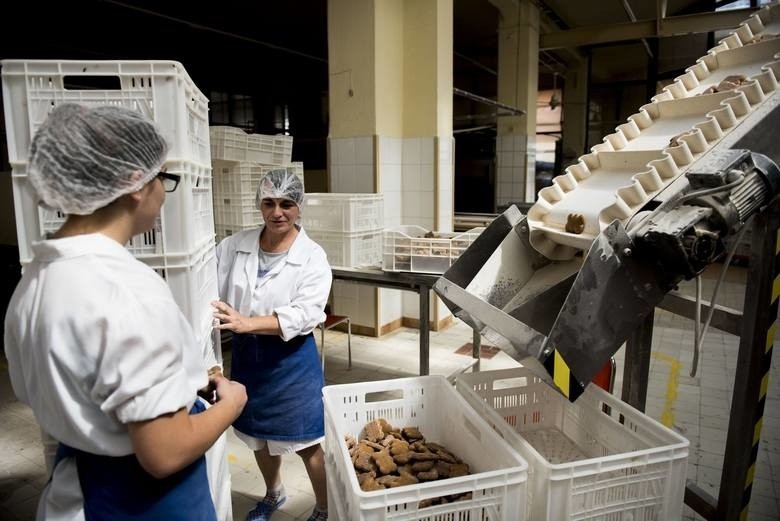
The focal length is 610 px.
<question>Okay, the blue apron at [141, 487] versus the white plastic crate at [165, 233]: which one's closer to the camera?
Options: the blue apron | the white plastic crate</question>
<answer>the blue apron</answer>
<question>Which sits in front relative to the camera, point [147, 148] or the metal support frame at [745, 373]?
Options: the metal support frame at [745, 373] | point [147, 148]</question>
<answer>point [147, 148]</answer>
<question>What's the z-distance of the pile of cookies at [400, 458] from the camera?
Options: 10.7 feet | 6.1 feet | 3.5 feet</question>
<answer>6.1 feet</answer>
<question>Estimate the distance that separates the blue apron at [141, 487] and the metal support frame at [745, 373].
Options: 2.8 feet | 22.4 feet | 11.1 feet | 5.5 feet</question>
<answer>5.5 feet</answer>
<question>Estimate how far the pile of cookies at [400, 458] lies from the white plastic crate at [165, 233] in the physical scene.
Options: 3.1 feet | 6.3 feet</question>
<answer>3.1 feet</answer>
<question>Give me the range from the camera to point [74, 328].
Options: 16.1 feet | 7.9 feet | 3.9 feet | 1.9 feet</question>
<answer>3.9 feet</answer>
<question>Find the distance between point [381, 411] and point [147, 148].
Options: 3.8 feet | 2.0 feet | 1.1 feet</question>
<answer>3.8 feet</answer>
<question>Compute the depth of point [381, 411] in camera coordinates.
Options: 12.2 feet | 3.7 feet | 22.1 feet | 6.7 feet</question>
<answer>6.7 feet</answer>
